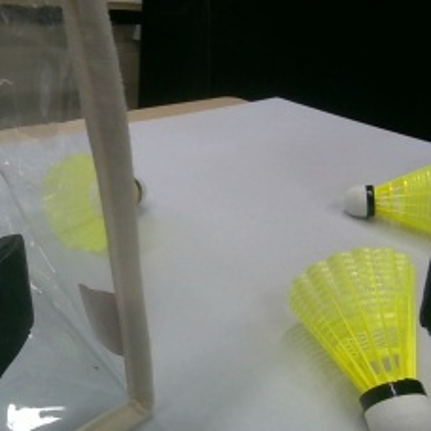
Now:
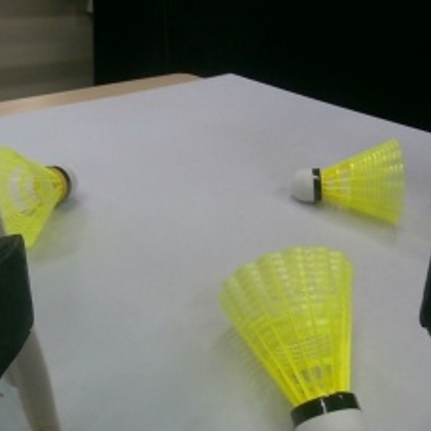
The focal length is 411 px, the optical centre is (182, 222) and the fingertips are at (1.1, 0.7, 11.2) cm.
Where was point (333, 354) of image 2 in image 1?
[401, 344]
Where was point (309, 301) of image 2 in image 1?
[377, 296]
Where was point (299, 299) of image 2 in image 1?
[368, 294]
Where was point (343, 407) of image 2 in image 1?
[411, 392]
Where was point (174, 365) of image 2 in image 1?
[247, 354]
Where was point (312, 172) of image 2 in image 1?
[366, 189]
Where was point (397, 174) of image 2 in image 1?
out of view
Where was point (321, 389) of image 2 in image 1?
[390, 375]
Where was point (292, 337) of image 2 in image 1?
[362, 328]
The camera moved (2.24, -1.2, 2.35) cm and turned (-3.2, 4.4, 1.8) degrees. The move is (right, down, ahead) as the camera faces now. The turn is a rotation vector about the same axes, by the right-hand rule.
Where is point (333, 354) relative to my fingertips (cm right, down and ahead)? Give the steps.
Same point in image 1: (401, 344)
Lens distortion: small
Without the rotation = (401, 344) rotated by (3.2, -4.4, -1.8) degrees = (362, 309)
Shift in y = 309 - 354 = -45 px
Pixels from centre = 309 - 222 = 87 px
Depth = (focal length * move down - pixels from centre * move ahead) / shift = (411 * (-1.2) - 87 * 2.35) / (-45) = (-493.2 - 204.45) / (-45) = -697.65 / (-45) = 15.5 cm
Right of the camera = (x - centre x) * depth / focal length = (333 - 182) * 15.5 / 411 = 5.7 cm
Down from the camera = (y - centre y) * depth / focal length = (354 - 222) * 15.5 / 411 = 5.0 cm
Offset = (right, down, depth) - fingertips = (5.7, 5.0, 15.5) - (1.1, 0.7, 11.2) = (4.6, 4.3, 4.3) cm
Would the fingertips close on that exact spot? no
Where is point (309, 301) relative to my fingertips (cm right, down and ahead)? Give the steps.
Same point in image 1: (377, 296)
Lens distortion: small
Without the rotation = (377, 296) rotated by (3.2, -4.4, -1.8) degrees = (340, 265)
Shift in y = 265 - 301 = -36 px
Pixels from centre = 265 - 222 = 43 px
Depth = (focal length * move down - pixels from centre * move ahead) / shift = (411 * (-1.2) - 43 * 2.35) / (-36) = (-493.2 - 101.05) / (-36) = -594.25 / (-36) = 16.5 cm
Right of the camera = (x - centre x) * depth / focal length = (309 - 182) * 16.5 / 411 = 5.1 cm
Down from the camera = (y - centre y) * depth / focal length = (301 - 222) * 16.5 / 411 = 3.2 cm
Offset = (right, down, depth) - fingertips = (5.1, 3.2, 16.5) - (1.1, 0.7, 11.2) = (4.0, 2.5, 5.3) cm
Would the fingertips close on that exact spot? no
